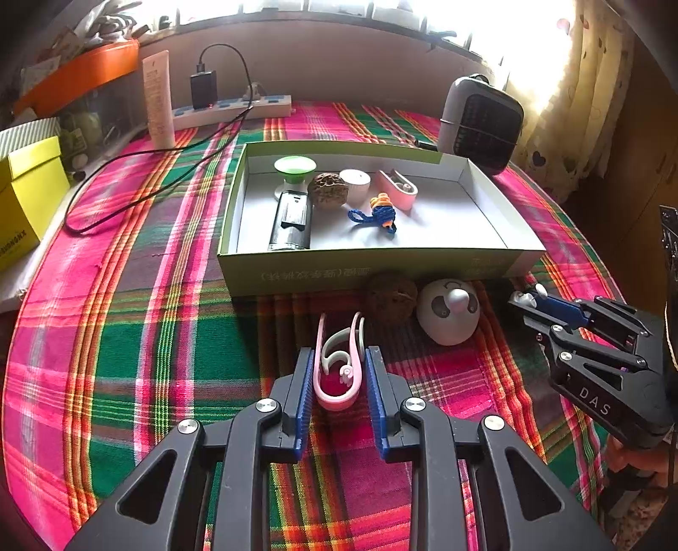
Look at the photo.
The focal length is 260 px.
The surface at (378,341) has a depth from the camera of 14cm.
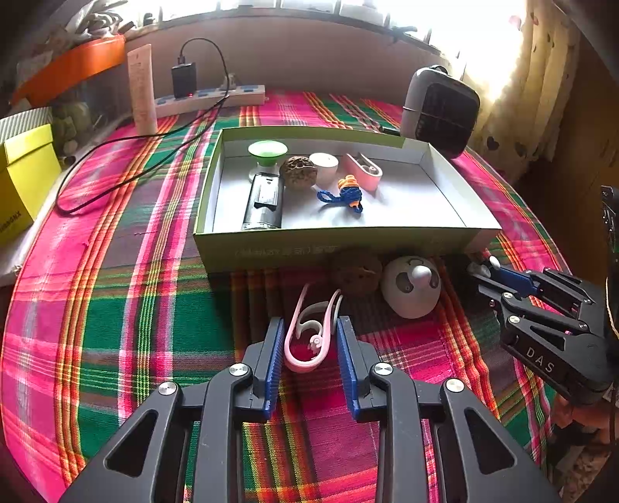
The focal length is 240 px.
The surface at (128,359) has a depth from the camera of 10cm.
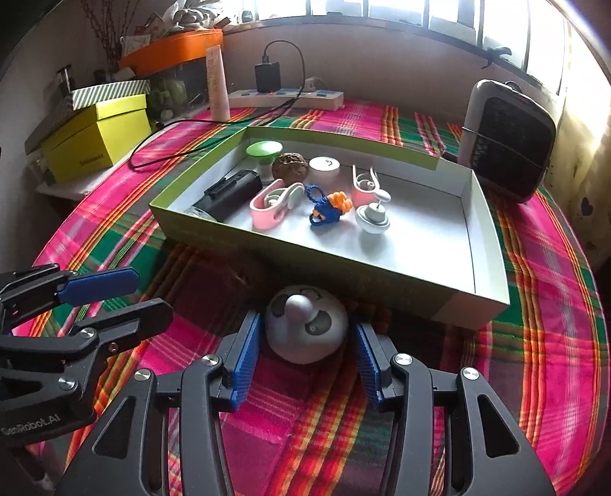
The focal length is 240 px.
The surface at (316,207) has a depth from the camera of 17cm.
